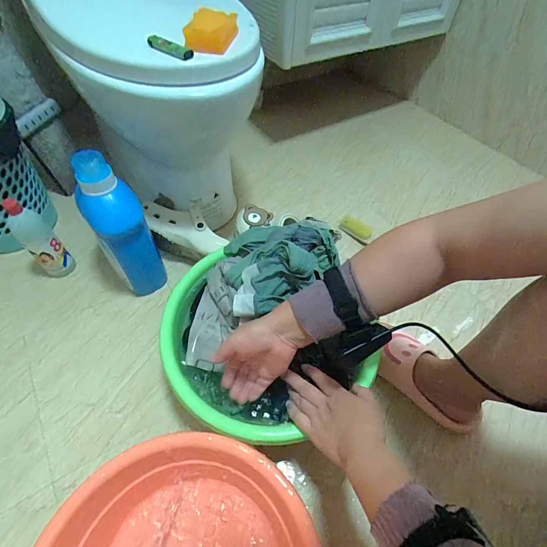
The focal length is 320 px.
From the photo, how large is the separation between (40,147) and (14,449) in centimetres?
67.3

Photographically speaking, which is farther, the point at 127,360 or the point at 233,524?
the point at 127,360

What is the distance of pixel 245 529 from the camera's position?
484 mm

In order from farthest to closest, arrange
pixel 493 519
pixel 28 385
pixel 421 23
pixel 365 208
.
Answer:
pixel 421 23 > pixel 365 208 > pixel 28 385 > pixel 493 519

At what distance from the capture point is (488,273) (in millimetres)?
324

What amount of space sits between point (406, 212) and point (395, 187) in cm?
11.9

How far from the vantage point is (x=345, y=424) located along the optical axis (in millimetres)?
408

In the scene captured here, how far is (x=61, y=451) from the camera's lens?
0.537 m

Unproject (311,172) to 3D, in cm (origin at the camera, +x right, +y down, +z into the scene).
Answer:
(12.8, -34.2, 108.7)

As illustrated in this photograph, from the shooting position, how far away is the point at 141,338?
65.7 cm

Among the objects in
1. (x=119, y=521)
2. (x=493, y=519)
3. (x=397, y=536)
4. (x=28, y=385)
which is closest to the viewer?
(x=397, y=536)

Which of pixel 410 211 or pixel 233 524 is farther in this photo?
pixel 410 211

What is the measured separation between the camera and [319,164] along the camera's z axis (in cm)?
108.2

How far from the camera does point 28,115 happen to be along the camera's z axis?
74.0 centimetres

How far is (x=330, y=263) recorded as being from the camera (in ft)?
1.862

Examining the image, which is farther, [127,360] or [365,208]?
[365,208]

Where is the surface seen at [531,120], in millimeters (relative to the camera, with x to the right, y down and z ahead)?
(779, -461, 964)

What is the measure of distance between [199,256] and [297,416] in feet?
1.346

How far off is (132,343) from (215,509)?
335 mm

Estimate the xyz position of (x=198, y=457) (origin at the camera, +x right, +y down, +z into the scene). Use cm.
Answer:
(-10.8, 26.6, 46.2)

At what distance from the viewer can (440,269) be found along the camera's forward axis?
1.138ft

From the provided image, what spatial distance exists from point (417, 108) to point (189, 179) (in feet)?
3.360

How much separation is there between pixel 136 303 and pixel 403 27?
1.091 meters
